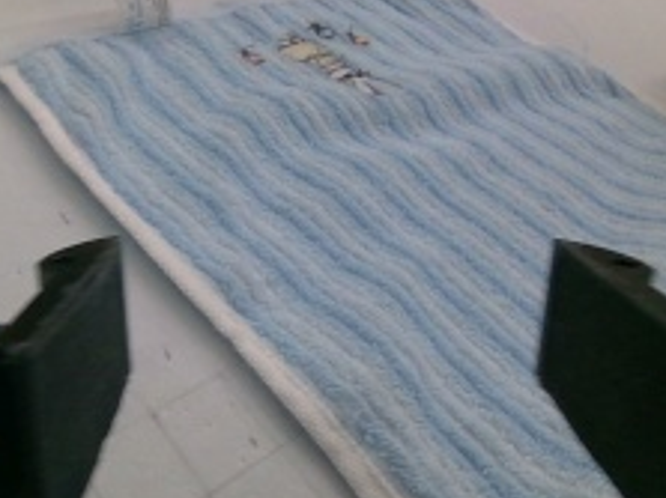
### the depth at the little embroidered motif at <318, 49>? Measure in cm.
30.3

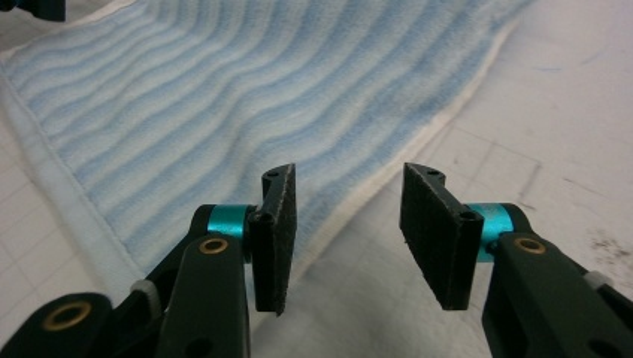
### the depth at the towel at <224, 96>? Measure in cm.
18.1

